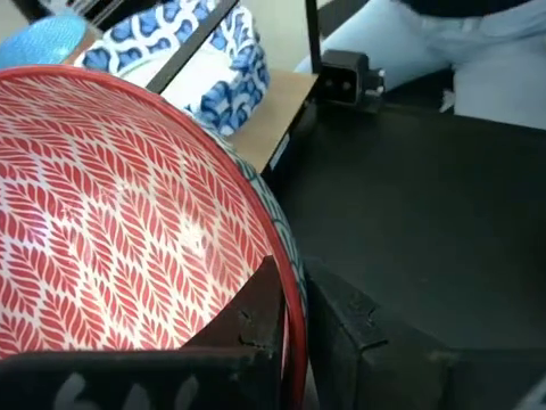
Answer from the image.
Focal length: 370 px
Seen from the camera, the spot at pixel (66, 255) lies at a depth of 13.9 cm.
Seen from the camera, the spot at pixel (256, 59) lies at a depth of 27.8 cm.
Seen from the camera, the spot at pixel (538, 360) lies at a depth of 3.5 cm.
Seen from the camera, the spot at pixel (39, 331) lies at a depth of 13.8 cm.
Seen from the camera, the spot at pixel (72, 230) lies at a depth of 13.8 cm.
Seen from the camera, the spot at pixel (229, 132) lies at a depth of 28.9 cm.
